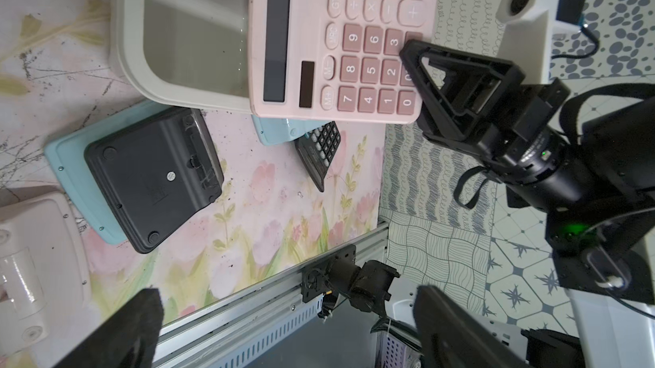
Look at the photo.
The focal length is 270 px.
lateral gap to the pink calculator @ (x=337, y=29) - right by 3.7 cm
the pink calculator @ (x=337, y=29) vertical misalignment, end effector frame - up by 7.3 cm
